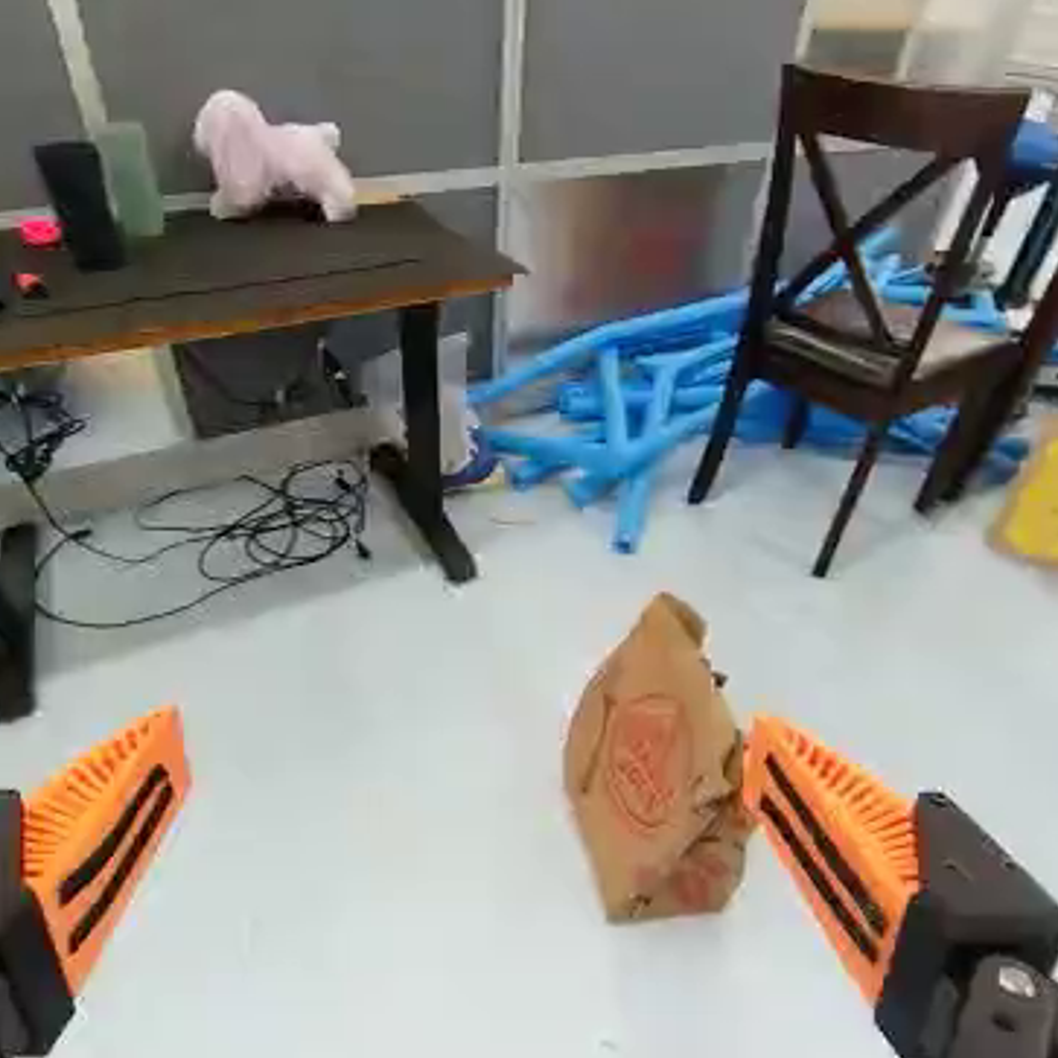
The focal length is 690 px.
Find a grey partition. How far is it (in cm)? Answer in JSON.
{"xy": [281, 33], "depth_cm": 132.9}
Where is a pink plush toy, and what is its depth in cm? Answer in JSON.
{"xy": [275, 155], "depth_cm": 132.1}
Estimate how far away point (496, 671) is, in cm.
134.3
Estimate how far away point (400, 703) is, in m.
1.281
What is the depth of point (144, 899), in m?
1.000
